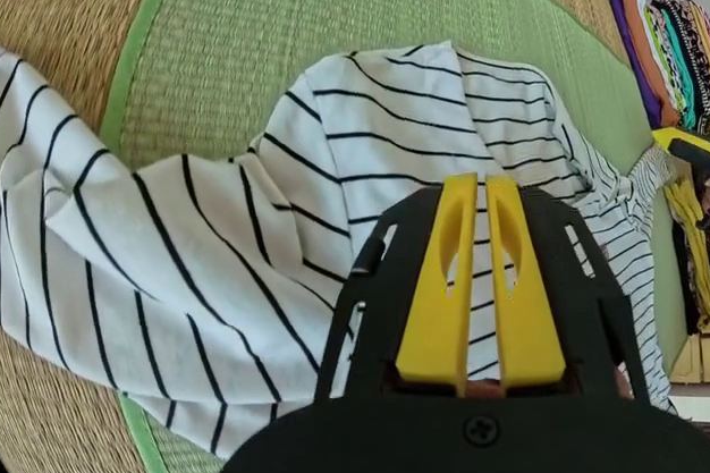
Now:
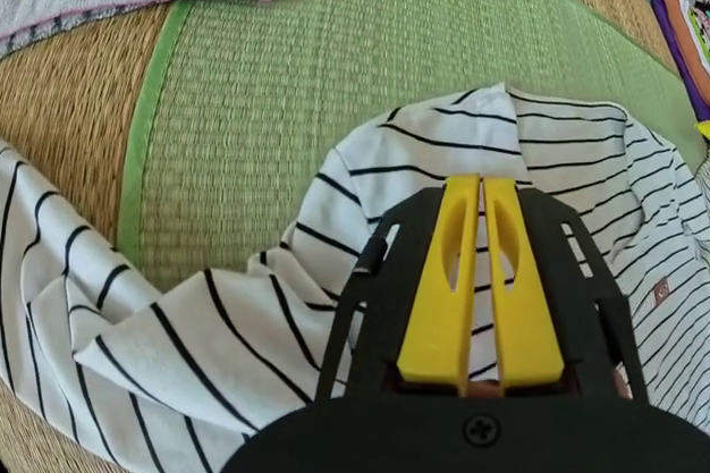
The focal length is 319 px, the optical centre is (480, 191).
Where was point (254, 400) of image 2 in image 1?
[209, 275]
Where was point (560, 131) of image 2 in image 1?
[503, 90]
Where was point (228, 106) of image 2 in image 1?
[213, 33]
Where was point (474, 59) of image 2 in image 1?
[432, 21]
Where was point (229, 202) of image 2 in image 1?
[205, 113]
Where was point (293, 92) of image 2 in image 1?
[270, 28]
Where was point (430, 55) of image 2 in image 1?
[393, 12]
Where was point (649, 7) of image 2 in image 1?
[607, 1]
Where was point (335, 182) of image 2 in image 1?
[299, 99]
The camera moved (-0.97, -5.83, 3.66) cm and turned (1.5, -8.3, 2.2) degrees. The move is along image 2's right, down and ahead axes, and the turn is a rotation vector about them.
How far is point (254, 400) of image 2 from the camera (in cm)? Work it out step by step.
Same point in image 1: (209, 275)
Lens distortion: too large to triangulate
Depth by eye ≈ 12.9 cm
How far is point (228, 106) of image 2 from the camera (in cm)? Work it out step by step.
Same point in image 1: (213, 33)
Lens distortion: too large to triangulate
Depth by eye ≈ 20.2 cm
